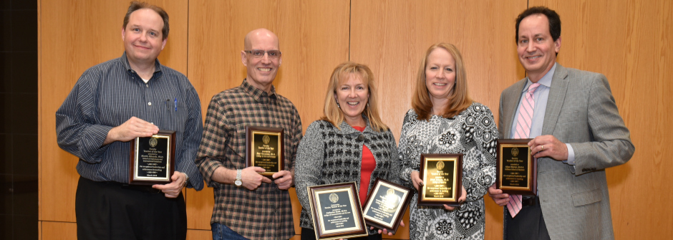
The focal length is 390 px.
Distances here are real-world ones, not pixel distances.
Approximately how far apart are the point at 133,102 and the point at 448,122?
6.02 feet

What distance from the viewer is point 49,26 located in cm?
457

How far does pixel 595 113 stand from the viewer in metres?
2.17

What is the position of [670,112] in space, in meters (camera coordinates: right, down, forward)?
(3.44, -0.08, 4.04)

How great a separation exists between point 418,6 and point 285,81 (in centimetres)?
166

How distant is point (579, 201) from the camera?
2.17 meters

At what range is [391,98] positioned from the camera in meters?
4.33

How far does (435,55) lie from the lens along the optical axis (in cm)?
239

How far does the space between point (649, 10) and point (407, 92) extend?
2577 mm

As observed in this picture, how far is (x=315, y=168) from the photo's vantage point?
87.4 inches

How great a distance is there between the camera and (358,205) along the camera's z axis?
2.14m

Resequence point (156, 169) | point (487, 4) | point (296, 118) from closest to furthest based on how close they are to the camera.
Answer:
point (156, 169) → point (296, 118) → point (487, 4)

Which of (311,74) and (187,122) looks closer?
(187,122)

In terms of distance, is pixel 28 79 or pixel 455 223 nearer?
pixel 455 223

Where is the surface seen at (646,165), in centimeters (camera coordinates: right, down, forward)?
(323, 48, 407)

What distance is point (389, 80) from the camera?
4.30 meters

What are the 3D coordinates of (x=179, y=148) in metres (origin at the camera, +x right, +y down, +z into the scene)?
(-0.98, 0.18, 2.43)

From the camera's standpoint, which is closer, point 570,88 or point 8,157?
point 570,88

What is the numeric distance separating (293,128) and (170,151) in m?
0.82

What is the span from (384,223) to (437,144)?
1.78ft

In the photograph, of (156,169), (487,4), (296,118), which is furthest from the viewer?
(487,4)

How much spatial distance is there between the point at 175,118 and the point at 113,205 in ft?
1.92

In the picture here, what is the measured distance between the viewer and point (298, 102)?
14.4 feet
